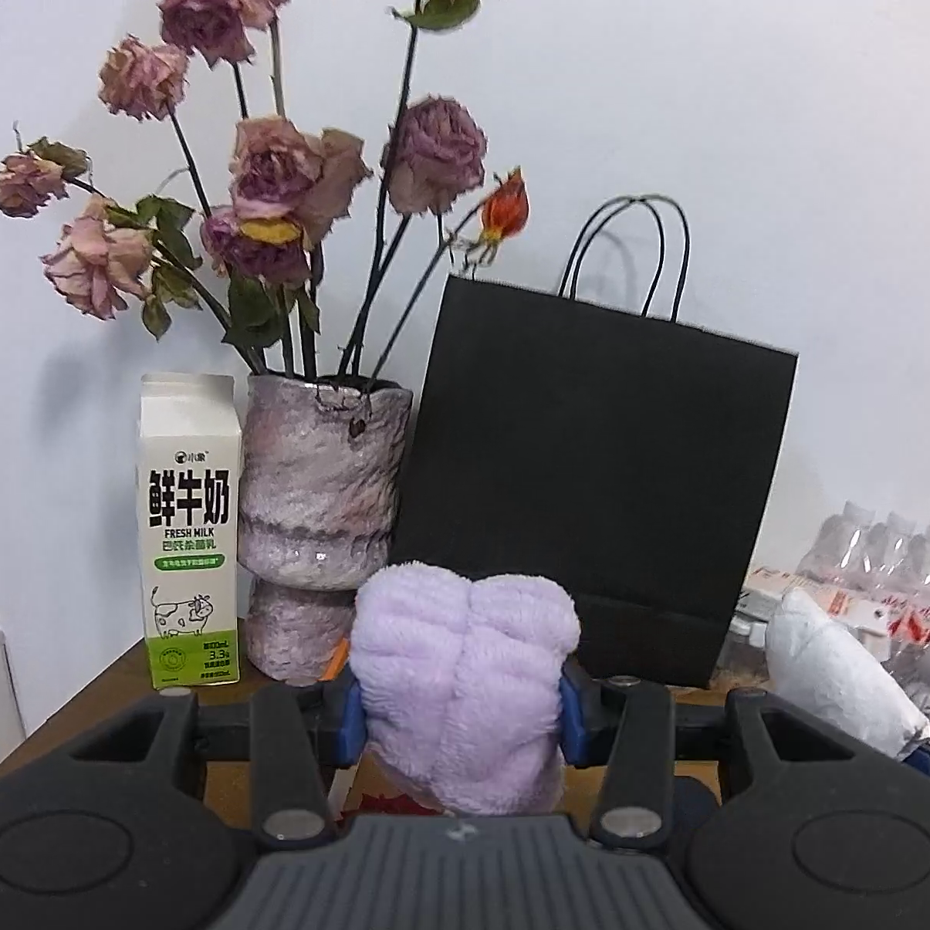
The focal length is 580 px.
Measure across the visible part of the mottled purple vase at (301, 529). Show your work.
Physical size ≈ 11.2 cm
Edge pixels: (239, 522), (389, 540)
Size in the image = sqrt((389 - 239)^2 + (540 - 522)^2) = 151 px
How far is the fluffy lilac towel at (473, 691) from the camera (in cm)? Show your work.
Physical size ≈ 4.3 cm
Edge pixels: (359, 679), (559, 701)
Size in the image = sqrt((559 - 359)^2 + (701 - 679)^2) = 201 px
Distance from the camera = focal length * physical size / size in the image = 580 * 4.3 / 201 = 12.4 cm
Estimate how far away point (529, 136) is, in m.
0.425
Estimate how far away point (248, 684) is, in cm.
42.9
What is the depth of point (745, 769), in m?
0.072
